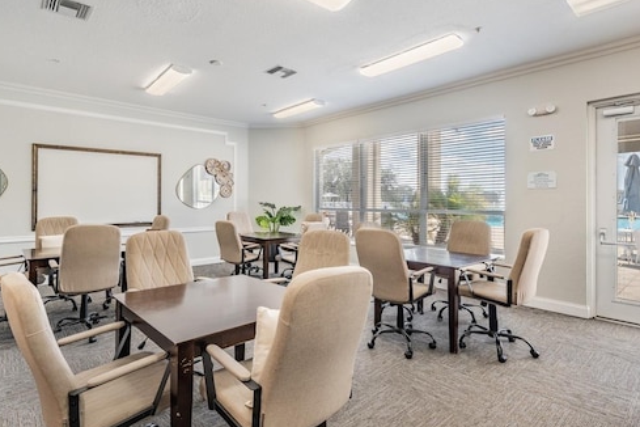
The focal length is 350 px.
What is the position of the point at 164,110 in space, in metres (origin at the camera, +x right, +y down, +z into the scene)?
(-2.69, -1.76, 5.85)

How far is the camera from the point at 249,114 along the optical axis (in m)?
6.23

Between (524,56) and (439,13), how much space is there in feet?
5.01

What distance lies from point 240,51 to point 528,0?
2.56m

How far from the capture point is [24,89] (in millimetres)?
4522

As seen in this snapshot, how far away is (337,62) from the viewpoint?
12.9 ft

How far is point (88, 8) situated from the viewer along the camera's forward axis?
2.68 metres

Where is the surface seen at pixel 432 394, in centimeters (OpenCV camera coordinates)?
(71, 116, 234)

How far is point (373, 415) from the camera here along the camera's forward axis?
2.08 metres

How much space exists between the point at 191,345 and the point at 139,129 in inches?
211

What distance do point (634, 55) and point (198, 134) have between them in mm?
5980

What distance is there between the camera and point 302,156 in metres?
7.01

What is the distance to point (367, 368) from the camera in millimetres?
2647

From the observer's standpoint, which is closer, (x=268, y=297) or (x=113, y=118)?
(x=268, y=297)

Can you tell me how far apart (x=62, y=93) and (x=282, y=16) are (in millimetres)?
3884

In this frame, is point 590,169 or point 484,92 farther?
point 484,92

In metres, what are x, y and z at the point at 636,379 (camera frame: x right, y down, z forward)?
(2.18, 1.14, 2.61)

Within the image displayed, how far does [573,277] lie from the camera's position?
3.93 meters

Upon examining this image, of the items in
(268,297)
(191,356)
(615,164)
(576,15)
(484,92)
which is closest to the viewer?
(191,356)

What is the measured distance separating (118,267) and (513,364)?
11.3 ft

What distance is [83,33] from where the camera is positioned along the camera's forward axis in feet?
10.1

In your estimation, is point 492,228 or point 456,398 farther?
point 492,228

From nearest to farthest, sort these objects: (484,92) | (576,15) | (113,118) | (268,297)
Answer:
(268,297), (576,15), (484,92), (113,118)
